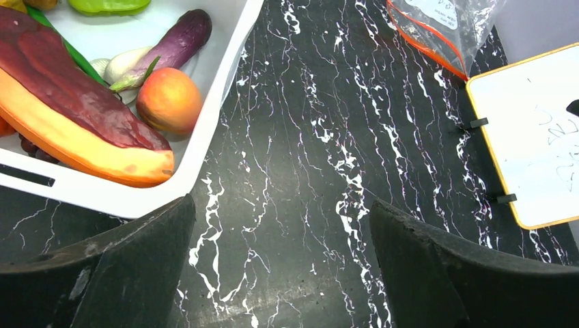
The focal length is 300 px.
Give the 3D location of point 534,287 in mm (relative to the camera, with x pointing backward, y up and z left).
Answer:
(-49, -20, -42)

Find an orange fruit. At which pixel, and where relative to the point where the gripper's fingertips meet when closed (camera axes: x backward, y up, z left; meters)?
(168, 100), offset (-0.168, 0.090, 0.122)

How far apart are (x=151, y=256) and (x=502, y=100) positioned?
2.136 feet

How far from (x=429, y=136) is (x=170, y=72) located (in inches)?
17.54

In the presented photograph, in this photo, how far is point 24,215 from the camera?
31.0 centimetres

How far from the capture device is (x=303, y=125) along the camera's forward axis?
1.482ft

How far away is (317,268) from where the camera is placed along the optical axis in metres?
0.405

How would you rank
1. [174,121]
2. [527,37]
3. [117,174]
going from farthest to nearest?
[527,37]
[174,121]
[117,174]

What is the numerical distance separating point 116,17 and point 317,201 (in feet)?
1.214

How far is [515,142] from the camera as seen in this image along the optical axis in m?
0.533

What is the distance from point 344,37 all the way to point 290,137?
22.6 centimetres

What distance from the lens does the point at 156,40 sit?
0.398 meters

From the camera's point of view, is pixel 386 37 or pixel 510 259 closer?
pixel 510 259

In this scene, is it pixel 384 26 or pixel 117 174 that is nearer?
pixel 117 174

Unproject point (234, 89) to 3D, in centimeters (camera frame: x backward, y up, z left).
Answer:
(-42.7, 11.2, 7.2)

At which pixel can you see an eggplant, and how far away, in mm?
(179,40), 367 mm

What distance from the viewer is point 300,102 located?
0.460 m

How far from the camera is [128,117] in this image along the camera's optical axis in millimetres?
293

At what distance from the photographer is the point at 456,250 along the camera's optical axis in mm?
79
